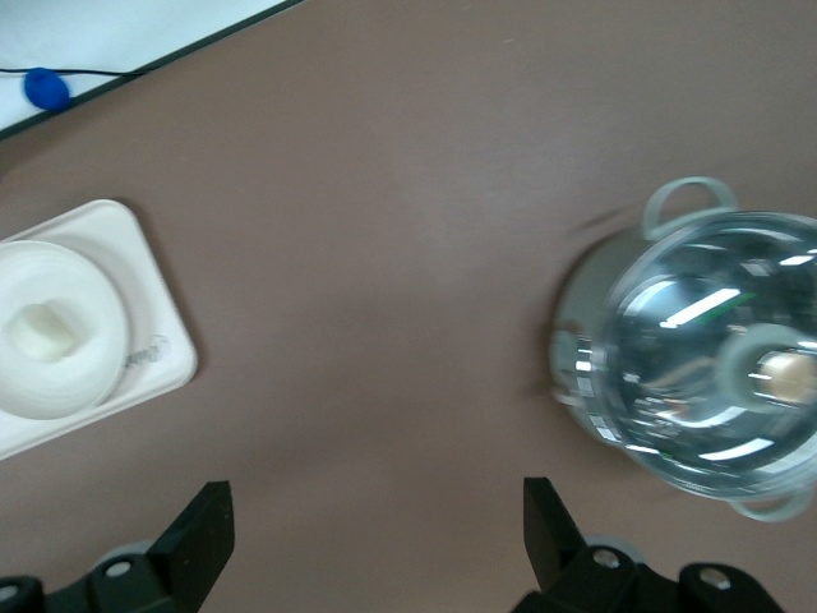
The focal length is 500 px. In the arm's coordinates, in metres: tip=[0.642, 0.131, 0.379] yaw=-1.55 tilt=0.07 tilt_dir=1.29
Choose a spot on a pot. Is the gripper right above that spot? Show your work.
Pot: at (684, 337)
Going straight down, the gripper lands at: (420, 329)
Error right in the image ≈ 0.261 m
Error up in the image ≈ -0.004 m
Image right, in the arm's axes = (cos(yaw), sin(yaw)) = (cos(-1.55), sin(-1.55)) = (0.021, -1.000)
Image up, in the arm's axes = (-sin(yaw), cos(yaw)) = (1.000, 0.021)
Move = error right × image right + error up × image up = 0.261 × (0.021, -1.000) + (-0.004) × (1.000, 0.021) = (0.001, -0.261) m
Goal = tip + move = (0.642, 0.131) + (0.001, -0.261) = (0.643, -0.130) m
Length of the move = √(0.001² + (-0.261)²) = 0.261 m
Lined up (within 0.02 m)? 0.261 ≥ 0.02, so no
